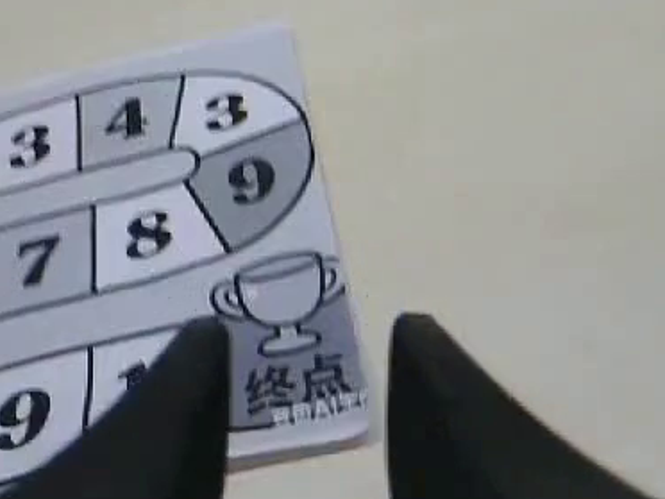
What's nearer the camera in this picture, the point at (630,369) or the point at (154,106)?
point at (630,369)
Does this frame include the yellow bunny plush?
no
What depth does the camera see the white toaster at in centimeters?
white toaster not found
Work out whether the point at (438,414) or the point at (508,115) is the more distant one.
point at (508,115)
how far away is the trophy from the camera in this shot
In centimeters, please.
31.8
